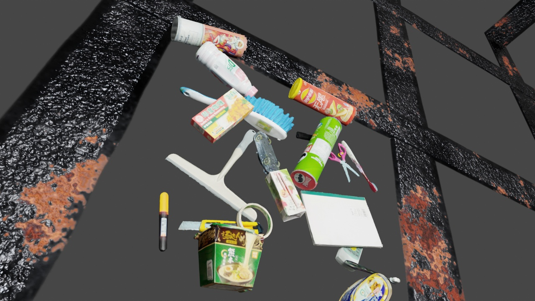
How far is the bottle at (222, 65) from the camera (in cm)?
108.6
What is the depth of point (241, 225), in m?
0.847
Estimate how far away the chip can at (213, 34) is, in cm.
113.1
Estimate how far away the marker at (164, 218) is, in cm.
77.1
